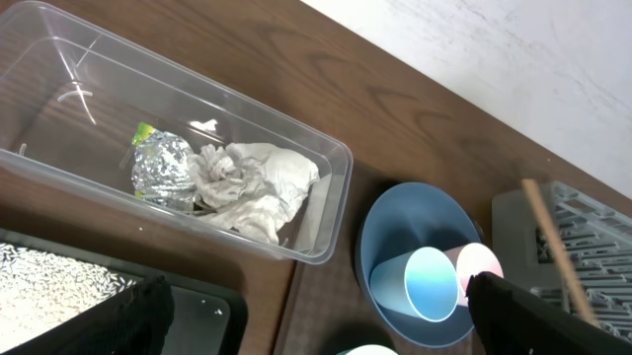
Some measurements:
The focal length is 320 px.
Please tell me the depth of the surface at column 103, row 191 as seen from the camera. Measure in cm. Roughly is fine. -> 25 centimetres
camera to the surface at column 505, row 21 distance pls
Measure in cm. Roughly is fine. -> 48 centimetres
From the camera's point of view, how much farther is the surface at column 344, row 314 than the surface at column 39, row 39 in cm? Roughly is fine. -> 10 centimetres
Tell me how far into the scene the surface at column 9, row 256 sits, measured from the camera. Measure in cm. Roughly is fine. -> 28 centimetres
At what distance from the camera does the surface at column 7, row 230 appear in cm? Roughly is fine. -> 28 centimetres
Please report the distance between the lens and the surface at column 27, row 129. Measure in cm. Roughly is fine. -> 31 centimetres
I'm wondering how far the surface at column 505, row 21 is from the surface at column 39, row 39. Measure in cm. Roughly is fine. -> 58 centimetres
